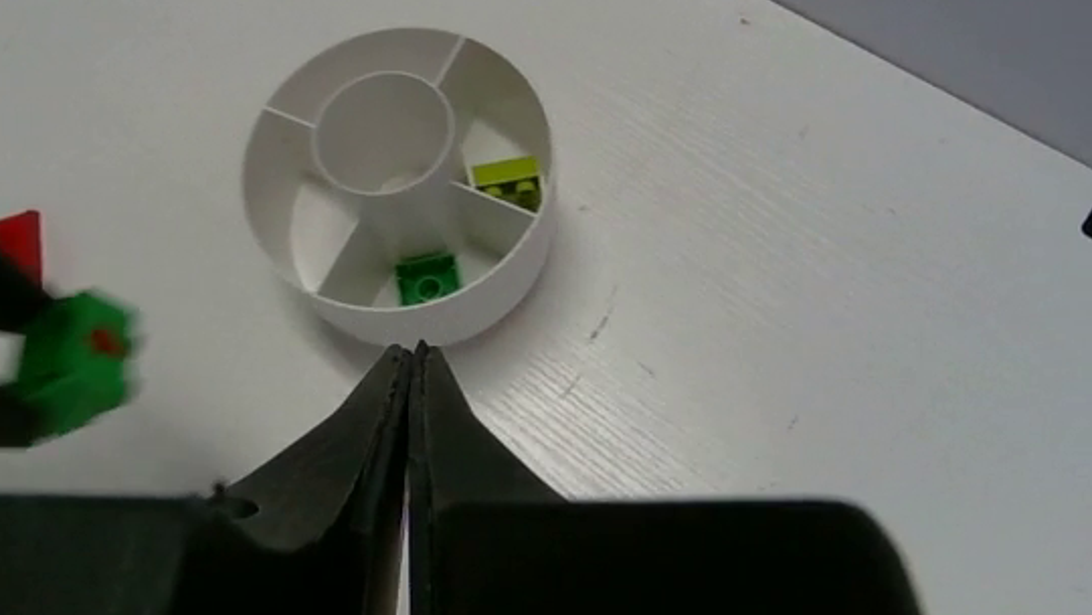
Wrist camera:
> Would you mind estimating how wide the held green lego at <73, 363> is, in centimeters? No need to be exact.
around 4 centimeters
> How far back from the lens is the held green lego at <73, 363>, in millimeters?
around 222 millimeters
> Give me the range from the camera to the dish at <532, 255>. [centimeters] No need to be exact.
around 37 centimeters
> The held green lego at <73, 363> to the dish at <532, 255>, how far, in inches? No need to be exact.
around 8 inches
